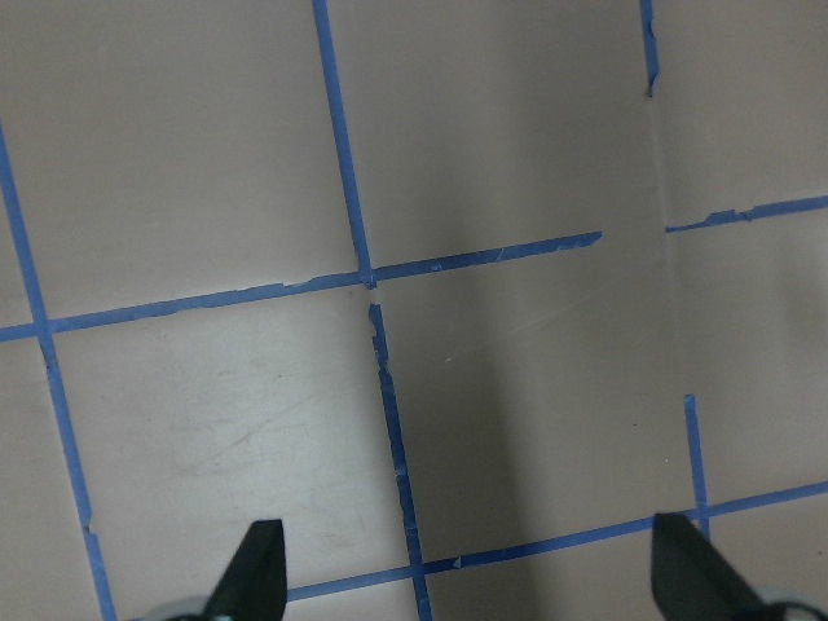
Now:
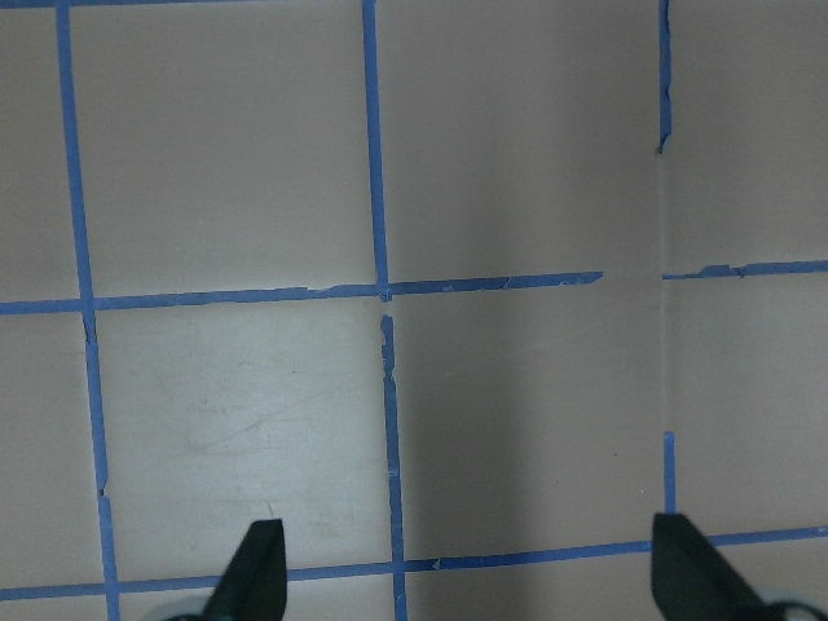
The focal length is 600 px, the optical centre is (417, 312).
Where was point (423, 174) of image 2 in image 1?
[396, 144]
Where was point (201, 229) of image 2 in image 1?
[158, 232]
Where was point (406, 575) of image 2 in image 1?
[427, 577]
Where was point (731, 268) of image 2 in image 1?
[738, 213]
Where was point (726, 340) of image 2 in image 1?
[740, 290]
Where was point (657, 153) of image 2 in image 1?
[647, 97]
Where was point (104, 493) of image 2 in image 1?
[89, 530]
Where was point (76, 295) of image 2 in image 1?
[29, 319]
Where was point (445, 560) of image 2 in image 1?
[466, 558]
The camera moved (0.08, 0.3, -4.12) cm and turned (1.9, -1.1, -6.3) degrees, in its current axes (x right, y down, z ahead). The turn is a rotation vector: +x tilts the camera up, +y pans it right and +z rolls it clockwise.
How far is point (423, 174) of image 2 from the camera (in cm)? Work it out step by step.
In image 1: (396, 144)
Lens distortion: small
Without the rotation = (396, 144) rotated by (-1.9, 1.1, 6.3) degrees = (425, 165)
Disparity in y = 165 - 174 = -9 px, too small to triangulate
Estimated depth ≈ 49.4 cm
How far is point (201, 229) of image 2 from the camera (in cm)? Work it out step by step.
In image 1: (158, 232)
Lens distortion: small
Without the rotation = (158, 232) rotated by (-1.9, 1.1, 6.3) degrees = (182, 226)
Disparity in x = 182 - 201 = -19 px
Pixels from centre = 182 - 417 = -235 px
Depth = (focal length · move right - pixels from centre · move ahead) / disparity = (600 · 0.08 - (-235) · (-4.12)) / (-19) = (48 - 968.2) / (-19) = -920.2 / (-19) = 48.4 cm
